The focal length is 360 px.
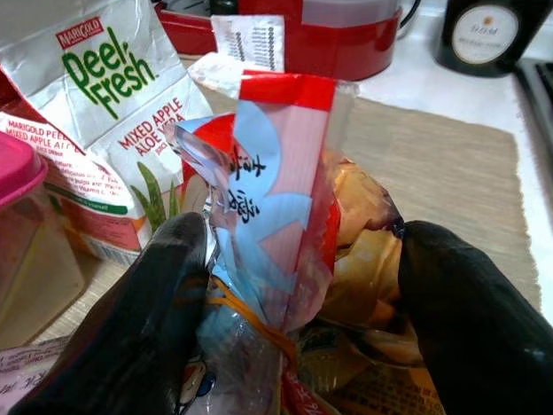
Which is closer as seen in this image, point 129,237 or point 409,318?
point 409,318

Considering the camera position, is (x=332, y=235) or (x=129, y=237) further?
(x=129, y=237)

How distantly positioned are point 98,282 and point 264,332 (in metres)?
0.10

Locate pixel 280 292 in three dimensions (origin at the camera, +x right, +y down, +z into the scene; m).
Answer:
(0.001, 0.016, 0.069)

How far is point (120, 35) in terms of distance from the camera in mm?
123

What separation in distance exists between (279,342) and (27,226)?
0.296 feet

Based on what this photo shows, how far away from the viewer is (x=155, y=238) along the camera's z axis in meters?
0.08

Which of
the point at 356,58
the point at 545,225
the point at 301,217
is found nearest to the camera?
the point at 301,217

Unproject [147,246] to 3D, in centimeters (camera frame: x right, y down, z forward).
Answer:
(-2.8, 0.9, 7.9)

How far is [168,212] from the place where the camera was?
0.14 m

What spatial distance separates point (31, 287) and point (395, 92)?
0.923ft

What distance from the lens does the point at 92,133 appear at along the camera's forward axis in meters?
0.11

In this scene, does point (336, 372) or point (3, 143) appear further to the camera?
point (3, 143)

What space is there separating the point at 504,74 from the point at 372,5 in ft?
0.49

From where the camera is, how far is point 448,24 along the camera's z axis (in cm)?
33.7

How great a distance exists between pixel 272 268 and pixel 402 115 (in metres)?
0.23

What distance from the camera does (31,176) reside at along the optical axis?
10.6 centimetres

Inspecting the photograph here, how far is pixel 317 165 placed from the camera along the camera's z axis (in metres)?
0.06

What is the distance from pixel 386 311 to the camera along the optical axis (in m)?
0.09

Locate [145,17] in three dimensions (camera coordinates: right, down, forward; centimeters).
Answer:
(-4.8, -7.0, 13.1)

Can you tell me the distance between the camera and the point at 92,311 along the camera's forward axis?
6.3 cm

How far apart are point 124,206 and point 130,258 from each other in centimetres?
3.2

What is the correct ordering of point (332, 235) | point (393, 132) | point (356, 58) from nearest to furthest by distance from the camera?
point (332, 235) < point (393, 132) < point (356, 58)
